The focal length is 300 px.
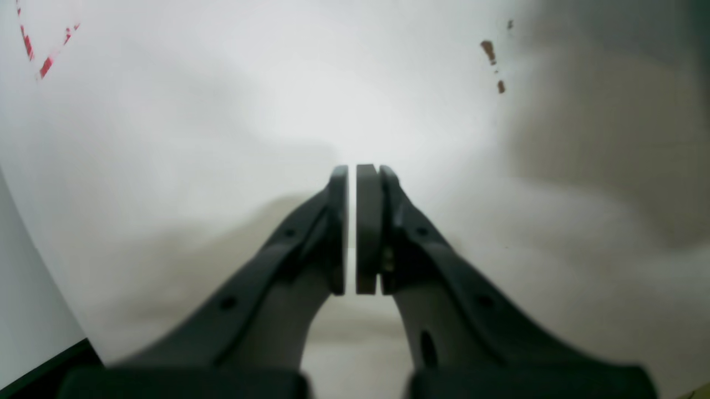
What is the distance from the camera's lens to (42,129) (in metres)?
0.295

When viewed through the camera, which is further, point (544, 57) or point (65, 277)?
point (65, 277)

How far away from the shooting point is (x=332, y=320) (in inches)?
7.84

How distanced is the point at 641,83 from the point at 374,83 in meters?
0.110

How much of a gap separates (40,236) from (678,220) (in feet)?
1.866

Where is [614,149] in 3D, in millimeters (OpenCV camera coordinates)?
(103, -22, 122)

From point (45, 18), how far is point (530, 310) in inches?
16.77

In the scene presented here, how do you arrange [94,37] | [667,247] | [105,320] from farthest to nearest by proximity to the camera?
[105,320], [94,37], [667,247]

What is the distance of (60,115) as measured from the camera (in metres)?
0.276

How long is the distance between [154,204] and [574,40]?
0.295 metres

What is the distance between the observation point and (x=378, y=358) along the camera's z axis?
0.193 m

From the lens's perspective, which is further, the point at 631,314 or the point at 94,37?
the point at 94,37

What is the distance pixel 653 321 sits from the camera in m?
0.130

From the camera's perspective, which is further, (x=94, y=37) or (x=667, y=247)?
(x=94, y=37)

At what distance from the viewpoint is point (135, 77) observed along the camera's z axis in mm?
223

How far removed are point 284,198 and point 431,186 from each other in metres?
0.094

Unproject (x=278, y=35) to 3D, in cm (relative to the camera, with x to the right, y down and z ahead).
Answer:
(-4.7, -9.5, 17.0)

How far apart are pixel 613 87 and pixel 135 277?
380mm

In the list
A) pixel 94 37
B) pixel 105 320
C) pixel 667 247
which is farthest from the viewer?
pixel 105 320

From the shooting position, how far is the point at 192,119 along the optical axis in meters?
0.210

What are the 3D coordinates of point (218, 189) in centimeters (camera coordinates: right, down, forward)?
(-10.2, -1.0, 21.5)

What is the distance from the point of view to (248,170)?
0.659ft

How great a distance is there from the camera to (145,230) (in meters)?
0.264
